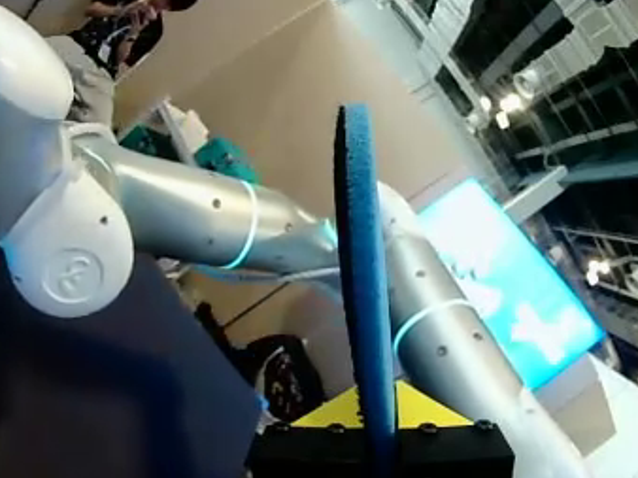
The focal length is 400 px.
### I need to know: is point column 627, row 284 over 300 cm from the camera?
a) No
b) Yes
b

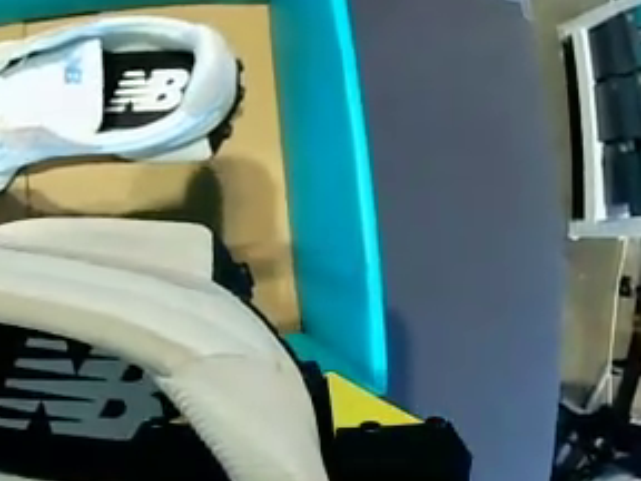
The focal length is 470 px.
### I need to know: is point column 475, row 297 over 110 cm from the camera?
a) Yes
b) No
b

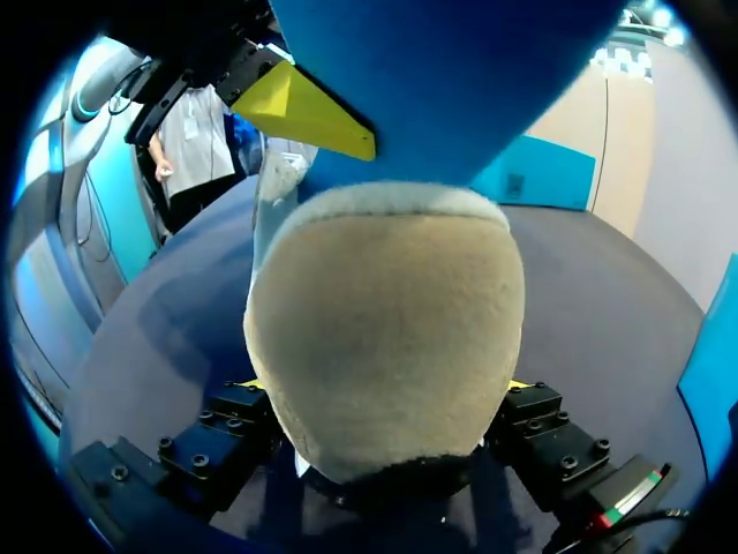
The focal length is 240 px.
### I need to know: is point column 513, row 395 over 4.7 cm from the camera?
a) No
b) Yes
b

